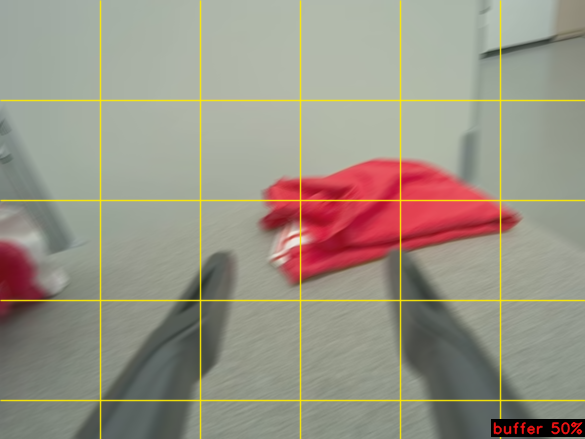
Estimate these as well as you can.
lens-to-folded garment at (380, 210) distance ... 0.34 m
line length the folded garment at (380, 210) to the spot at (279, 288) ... 0.12 m
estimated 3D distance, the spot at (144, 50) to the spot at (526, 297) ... 0.67 m
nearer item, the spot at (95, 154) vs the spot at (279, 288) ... the spot at (279, 288)
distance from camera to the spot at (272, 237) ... 0.38 m
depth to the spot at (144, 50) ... 0.66 m
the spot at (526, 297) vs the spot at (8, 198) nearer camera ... the spot at (526, 297)
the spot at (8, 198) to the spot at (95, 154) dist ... 0.17 m
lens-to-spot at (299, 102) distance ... 0.78 m
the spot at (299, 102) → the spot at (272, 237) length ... 0.48 m
